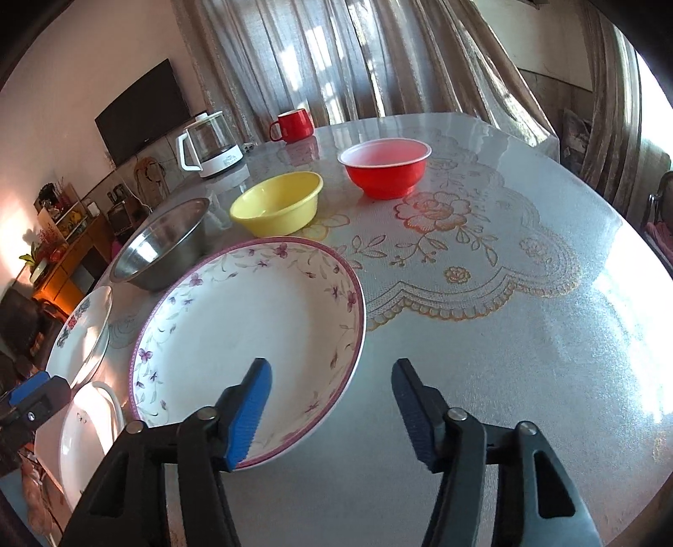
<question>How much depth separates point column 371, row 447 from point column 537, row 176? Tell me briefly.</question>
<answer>Around 0.15m deeper.</answer>
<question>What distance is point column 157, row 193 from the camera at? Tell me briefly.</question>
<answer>About 1.83m from the camera.</answer>
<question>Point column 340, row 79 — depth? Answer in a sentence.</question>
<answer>Point column 340, row 79 sits about 1.29m away.</answer>
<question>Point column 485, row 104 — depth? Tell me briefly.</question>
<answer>About 1.06m from the camera.</answer>
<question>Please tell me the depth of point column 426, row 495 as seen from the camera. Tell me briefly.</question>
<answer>Estimated at 0.10m.</answer>
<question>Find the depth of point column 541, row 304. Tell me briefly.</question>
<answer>Maybe 0.15m.</answer>
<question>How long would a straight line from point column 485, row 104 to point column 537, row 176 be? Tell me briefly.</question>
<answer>About 1.40m, straight-line.</answer>
